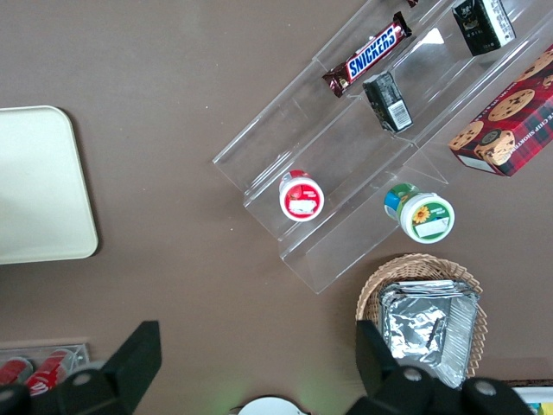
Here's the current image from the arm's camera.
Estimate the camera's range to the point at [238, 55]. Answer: From the viewpoint of this photo, the point at [238, 55] is 52.7 centimeters away.
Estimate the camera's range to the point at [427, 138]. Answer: From the viewpoint of this photo, the point at [427, 138] is 54.1 centimeters away.
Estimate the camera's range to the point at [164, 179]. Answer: From the viewpoint of this photo, the point at [164, 179] is 57.6 centimeters away.
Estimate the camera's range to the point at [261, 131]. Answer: From the viewpoint of this photo, the point at [261, 131] is 55.7 centimeters away.
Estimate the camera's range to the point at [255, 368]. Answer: From the viewpoint of this photo, the point at [255, 368] is 68.7 centimeters away.
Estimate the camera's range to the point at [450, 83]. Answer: From the viewpoint of this photo, the point at [450, 83] is 54.0 centimeters away.
